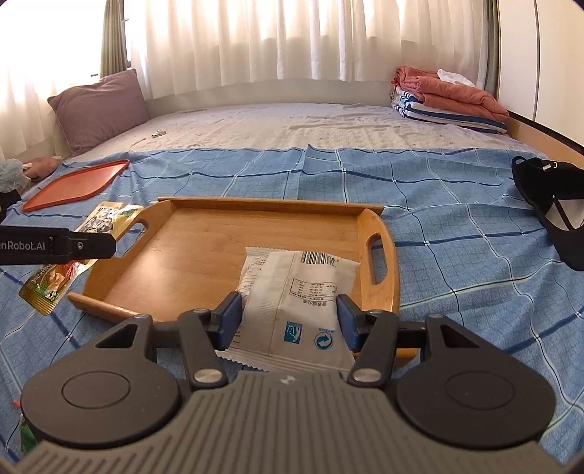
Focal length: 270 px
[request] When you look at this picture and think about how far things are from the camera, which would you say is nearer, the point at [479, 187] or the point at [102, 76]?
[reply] I'd say the point at [479, 187].
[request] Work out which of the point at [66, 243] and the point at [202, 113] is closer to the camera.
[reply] That's the point at [66, 243].
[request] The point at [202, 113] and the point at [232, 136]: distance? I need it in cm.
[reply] roughly 65.9 cm
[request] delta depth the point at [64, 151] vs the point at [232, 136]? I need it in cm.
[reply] That's about 13.6 cm.
